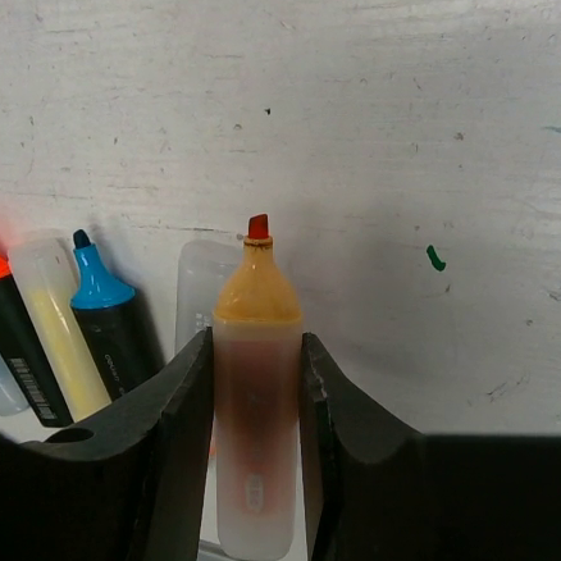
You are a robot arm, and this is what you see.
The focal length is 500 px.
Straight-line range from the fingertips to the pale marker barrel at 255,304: 0.025 metres.
